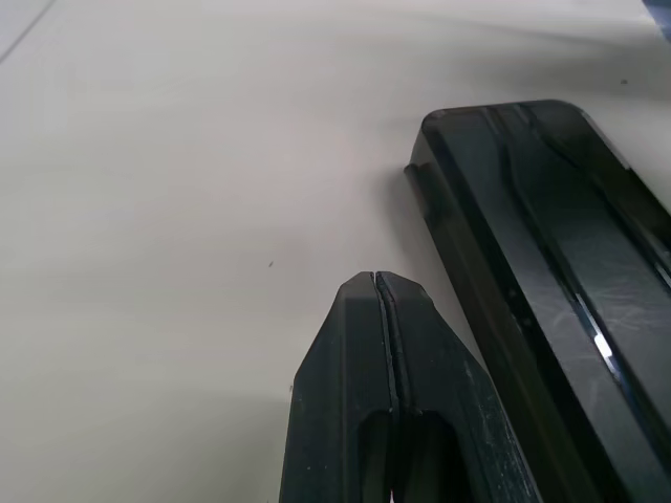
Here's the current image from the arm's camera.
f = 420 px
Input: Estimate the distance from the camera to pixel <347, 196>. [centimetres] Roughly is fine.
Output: about 18 centimeters
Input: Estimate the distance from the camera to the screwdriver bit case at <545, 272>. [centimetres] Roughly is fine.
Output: about 13 centimeters
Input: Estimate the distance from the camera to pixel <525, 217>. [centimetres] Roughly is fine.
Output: about 14 centimeters
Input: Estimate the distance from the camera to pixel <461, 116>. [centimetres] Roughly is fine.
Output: about 17 centimeters
